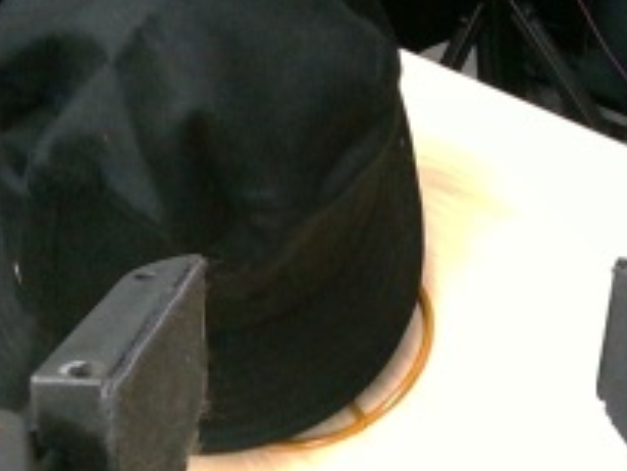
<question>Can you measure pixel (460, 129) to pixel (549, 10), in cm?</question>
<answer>Somewhere around 108.4 cm.</answer>
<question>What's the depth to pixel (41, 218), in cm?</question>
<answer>It's about 24.1 cm away.</answer>
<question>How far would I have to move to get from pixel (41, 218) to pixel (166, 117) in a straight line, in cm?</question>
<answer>That's roughly 6.4 cm.</answer>
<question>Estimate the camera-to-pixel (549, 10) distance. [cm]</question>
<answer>It's about 144.2 cm away.</answer>
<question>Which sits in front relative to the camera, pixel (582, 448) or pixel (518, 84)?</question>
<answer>Pixel (582, 448), by the look of it.</answer>
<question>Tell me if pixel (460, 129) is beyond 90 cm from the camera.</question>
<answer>no</answer>
